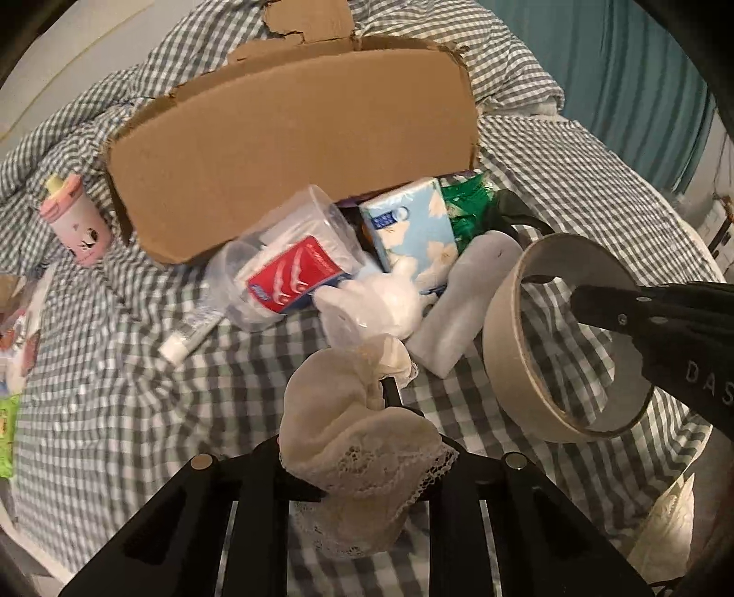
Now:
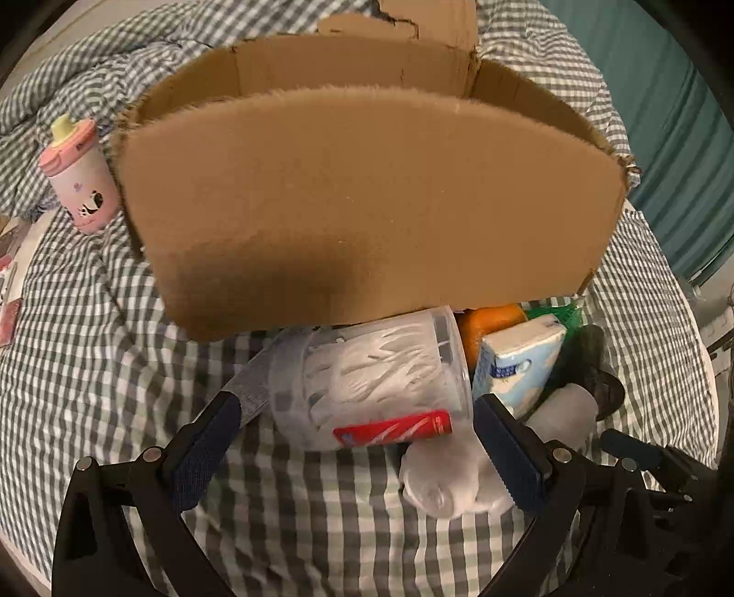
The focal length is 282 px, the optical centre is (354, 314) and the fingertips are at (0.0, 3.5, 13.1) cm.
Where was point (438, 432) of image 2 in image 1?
[322, 265]
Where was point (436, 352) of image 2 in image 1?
[309, 209]
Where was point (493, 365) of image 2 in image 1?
[370, 218]
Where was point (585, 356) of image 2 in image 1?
[498, 212]
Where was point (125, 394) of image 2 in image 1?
[122, 342]
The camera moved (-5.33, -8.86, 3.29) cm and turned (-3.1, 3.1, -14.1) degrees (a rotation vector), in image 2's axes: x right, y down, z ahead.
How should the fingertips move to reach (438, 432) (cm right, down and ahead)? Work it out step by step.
Same point in image 1: (322, 265)
Lens distortion: small
Corrected for the turn = (322, 265) rotated by (3.1, -3.1, 14.1) degrees = (321, 241)
Shift in y = 241 - 432 = -191 px
Pixels from centre = 241 - 314 = -73 px
Depth = (focal length * move down - pixels from centre * move ahead) / shift = (282 * (-8.86) - (-73) * 3.29) / (-191) = (-2498.52 - (-240.17)) / (-191) = -2258.35 / (-191) = 11.8 cm
Right of the camera ~ 3.8 cm
Down from the camera ~ 5.4 cm
Offset = (right, down, depth) - fingertips = (3.8, 5.4, 11.8) - (0.0, 3.5, 13.1) = (3.8, 1.9, -1.3) cm
Is that point where the fingertips would close? maybe
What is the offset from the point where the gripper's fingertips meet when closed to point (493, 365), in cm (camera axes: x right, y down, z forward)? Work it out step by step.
Same point in image 1: (370, 218)
Lens distortion: large, but it has little effect on this depth
Corrected for the turn = (370, 218) rotated by (3.1, -3.1, 14.1) degrees = (380, 206)
Shift in y = 206 - 365 = -159 px
Pixels from centre = 206 - 314 = -108 px
Depth = (focal length * move down - pixels from centre * move ahead) / shift = (282 * (-8.86) - (-108) * 3.29) / (-159) = (-2498.52 - (-355.32)) / (-159) = -2143.2 / (-159) = 13.5 cm
Right of the camera ~ 7.4 cm
Down from the camera ~ 2.7 cm
Offset = (right, down, depth) - fingertips = (7.4, 2.7, 13.5) - (0.0, 3.5, 13.1) = (7.4, -0.8, 0.4) cm
Is that point where the fingertips would close? no
